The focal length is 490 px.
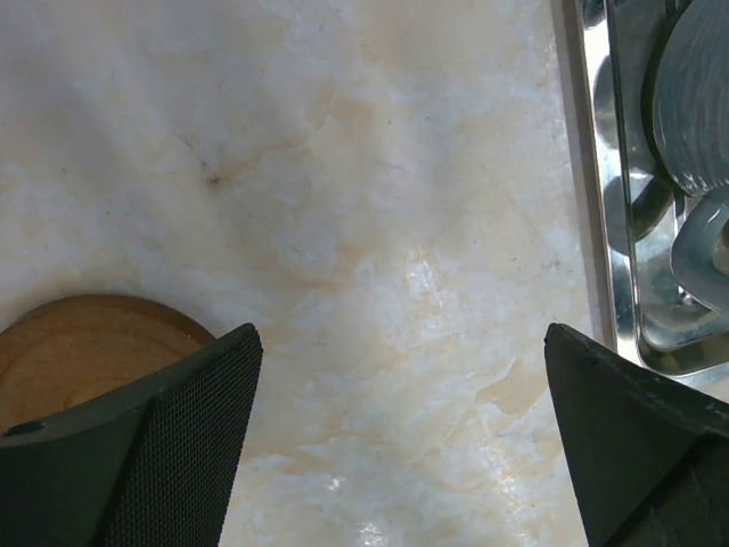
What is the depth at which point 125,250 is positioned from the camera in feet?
0.667

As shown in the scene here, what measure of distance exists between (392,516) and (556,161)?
0.202 meters

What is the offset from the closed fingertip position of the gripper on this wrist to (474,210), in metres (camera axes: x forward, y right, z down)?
(0.059, 0.035, -0.046)

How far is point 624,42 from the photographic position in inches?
7.29

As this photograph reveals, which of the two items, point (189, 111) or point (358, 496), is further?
point (358, 496)

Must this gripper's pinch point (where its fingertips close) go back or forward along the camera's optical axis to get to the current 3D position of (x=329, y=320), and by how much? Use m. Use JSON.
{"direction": "forward", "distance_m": 0.072}

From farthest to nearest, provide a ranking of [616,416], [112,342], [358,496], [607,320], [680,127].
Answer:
1. [358,496]
2. [607,320]
3. [112,342]
4. [680,127]
5. [616,416]

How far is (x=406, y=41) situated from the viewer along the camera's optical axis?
18.2 cm

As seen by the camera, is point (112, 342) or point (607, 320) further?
point (607, 320)

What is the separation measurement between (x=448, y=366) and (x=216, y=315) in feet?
0.355

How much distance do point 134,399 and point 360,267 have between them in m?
0.130

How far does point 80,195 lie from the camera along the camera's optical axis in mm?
195

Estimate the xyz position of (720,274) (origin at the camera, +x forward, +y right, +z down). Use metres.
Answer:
(0.173, 0.134, 0.000)

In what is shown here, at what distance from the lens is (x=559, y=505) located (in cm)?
27.4

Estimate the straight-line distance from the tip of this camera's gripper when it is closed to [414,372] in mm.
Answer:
90

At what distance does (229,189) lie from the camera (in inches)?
7.78

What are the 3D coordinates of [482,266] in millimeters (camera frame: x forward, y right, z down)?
(217, 53, -3)

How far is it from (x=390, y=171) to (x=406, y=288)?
0.052m

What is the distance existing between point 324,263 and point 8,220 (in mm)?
120

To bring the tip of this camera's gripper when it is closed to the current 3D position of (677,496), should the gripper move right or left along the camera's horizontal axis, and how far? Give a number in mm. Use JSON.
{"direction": "right", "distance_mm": 39}

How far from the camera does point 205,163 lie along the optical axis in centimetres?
19.3

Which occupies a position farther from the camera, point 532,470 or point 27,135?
point 532,470

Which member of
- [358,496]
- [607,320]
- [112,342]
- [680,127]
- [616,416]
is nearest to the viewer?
[616,416]

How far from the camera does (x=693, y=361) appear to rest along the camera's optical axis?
0.240 metres

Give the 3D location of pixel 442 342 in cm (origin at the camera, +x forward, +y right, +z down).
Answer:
(22.9, 3.7, 3.2)

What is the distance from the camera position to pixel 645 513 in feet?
0.281

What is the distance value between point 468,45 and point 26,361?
0.215m
